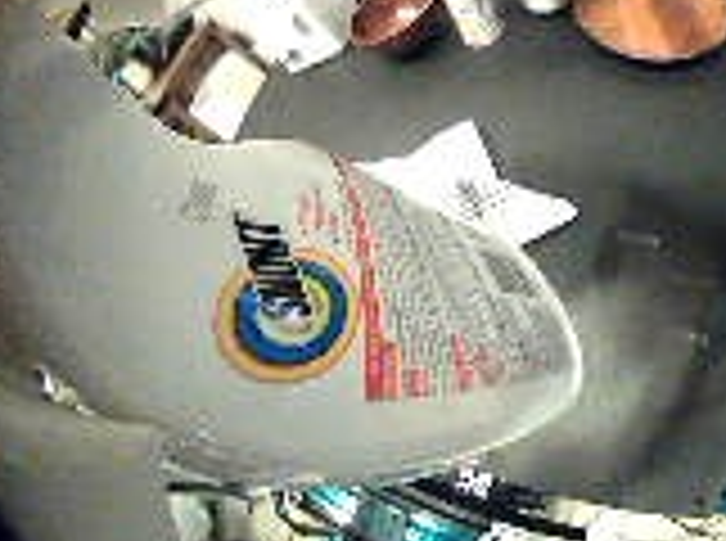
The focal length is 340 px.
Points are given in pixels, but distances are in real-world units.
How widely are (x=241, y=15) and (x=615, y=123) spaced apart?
4.866 feet

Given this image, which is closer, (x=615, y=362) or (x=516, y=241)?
(x=615, y=362)

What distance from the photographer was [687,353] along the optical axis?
0.249 metres

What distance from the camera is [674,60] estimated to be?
0.867ft

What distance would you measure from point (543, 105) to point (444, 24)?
298mm

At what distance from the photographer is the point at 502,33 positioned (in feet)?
1.461

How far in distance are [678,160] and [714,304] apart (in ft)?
0.608

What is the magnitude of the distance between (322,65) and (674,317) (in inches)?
31.67

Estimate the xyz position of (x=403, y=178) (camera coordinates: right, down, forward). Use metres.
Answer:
(0.044, -0.107, 0.393)

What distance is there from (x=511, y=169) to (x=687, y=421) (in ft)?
1.245

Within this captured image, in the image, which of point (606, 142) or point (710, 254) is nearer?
point (710, 254)

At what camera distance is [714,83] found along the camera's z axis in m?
0.227

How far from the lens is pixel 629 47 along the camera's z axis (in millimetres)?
282

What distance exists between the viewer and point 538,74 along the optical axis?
15.54 inches

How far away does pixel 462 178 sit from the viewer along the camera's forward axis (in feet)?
1.317

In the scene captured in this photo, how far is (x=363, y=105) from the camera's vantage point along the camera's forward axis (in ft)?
1.942

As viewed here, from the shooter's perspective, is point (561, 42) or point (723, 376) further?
point (561, 42)

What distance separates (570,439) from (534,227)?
0.250 meters

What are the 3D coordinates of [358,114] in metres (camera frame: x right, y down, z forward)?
(-0.023, -0.274, 0.592)

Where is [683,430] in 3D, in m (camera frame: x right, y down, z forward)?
(0.302, 0.203, 0.244)

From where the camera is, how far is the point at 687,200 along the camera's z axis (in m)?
0.257
